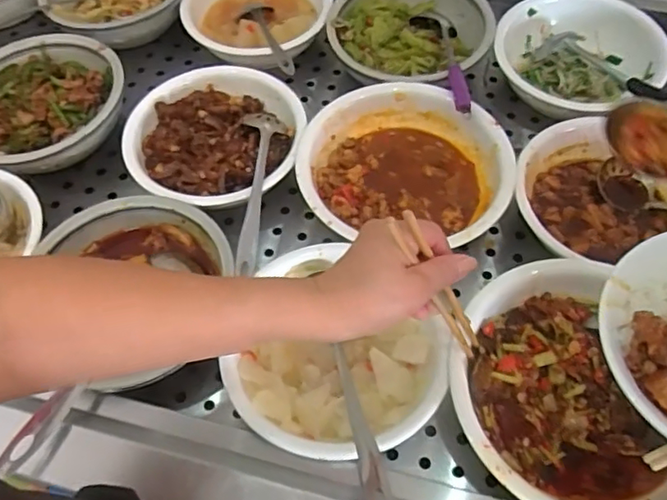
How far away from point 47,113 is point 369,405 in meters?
0.551

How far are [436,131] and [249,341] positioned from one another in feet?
1.530

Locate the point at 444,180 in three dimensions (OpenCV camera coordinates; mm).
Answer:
(138, -86, 716)

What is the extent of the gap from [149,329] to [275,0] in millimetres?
701

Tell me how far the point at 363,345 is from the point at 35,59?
0.611 metres

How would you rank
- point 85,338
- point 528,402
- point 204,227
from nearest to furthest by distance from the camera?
1. point 85,338
2. point 528,402
3. point 204,227

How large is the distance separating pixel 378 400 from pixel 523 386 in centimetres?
14.1

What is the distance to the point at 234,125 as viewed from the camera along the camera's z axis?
726 millimetres

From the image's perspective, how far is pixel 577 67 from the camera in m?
0.828

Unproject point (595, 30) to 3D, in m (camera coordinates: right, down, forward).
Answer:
(0.380, -0.317, 0.837)

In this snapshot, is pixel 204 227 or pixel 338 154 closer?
pixel 204 227

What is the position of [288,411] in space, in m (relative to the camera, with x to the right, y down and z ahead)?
(-0.042, 0.152, 0.542)

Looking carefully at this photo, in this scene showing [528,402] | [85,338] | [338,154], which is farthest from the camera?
[338,154]

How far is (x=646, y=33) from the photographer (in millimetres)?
793

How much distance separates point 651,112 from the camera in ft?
1.304

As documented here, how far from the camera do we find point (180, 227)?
663mm

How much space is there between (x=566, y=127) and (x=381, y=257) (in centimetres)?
43.2

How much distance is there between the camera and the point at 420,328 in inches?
23.16

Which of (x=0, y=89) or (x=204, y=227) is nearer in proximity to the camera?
(x=204, y=227)

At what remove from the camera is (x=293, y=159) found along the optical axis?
0.677 meters

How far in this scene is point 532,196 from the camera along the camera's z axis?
0.709 metres

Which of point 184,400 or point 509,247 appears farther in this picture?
point 509,247

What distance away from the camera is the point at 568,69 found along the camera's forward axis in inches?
32.19
